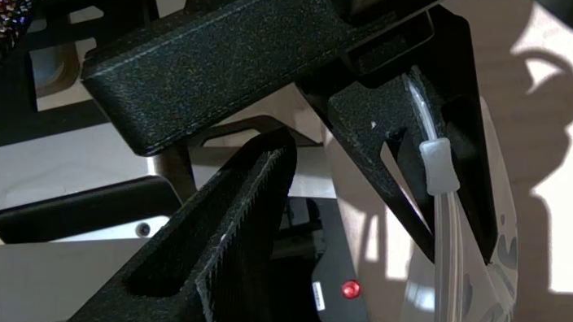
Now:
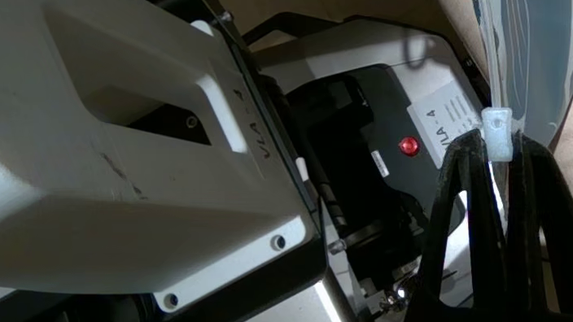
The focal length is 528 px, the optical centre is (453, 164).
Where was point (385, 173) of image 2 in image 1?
[320, 307]
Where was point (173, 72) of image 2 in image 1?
hidden
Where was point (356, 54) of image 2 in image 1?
[328, 187]
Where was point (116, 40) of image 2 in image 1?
out of view
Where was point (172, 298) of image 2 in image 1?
out of view
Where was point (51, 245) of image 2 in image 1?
out of view
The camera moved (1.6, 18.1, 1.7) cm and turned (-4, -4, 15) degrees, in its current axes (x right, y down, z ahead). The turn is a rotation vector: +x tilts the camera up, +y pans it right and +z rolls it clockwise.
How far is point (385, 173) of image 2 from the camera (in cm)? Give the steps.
Match in image 1: (320, 307)
Lens distortion: small
Without the rotation = (320, 307) rotated by (4, 4, -15) degrees = (396, 291)
Disparity in y = 291 − 173 = 118 px
Pixels from centre = 291 − 164 = 127 px
Depth = (focal length × move down − pixels from centre × move ahead) / disparity = (528 × 18.1 − 127 × 1.7) / 118 = (9556.8 − 215.9) / 118 = 9340.9 / 118 = 79.2 cm
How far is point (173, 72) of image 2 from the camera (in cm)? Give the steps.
Match in image 1: hidden, so can't triangulate
Depth ≈ 33.8 cm
